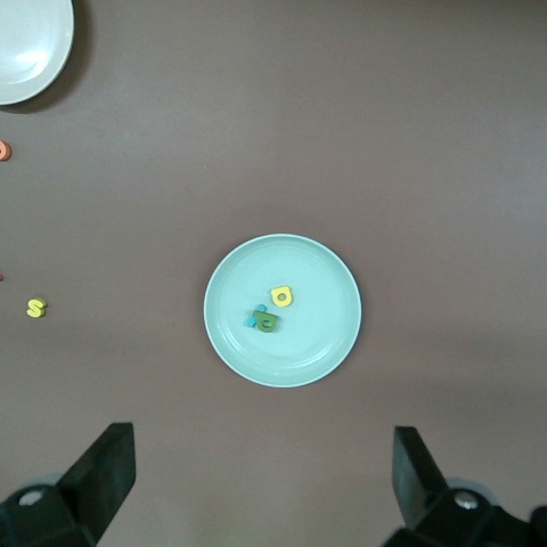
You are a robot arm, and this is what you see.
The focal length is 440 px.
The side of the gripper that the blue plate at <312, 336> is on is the right.
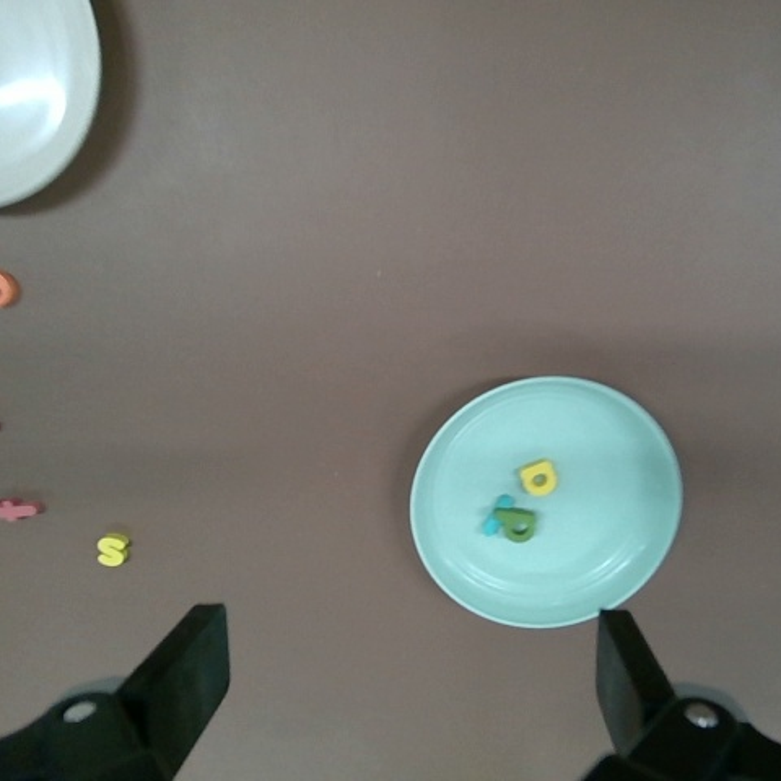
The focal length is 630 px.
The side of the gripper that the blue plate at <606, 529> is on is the right.
